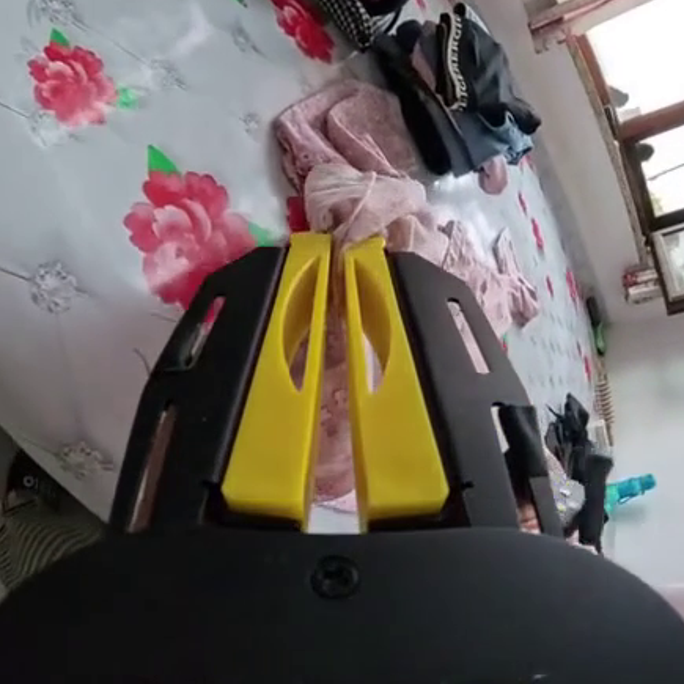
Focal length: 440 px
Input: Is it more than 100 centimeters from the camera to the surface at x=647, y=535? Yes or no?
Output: Yes
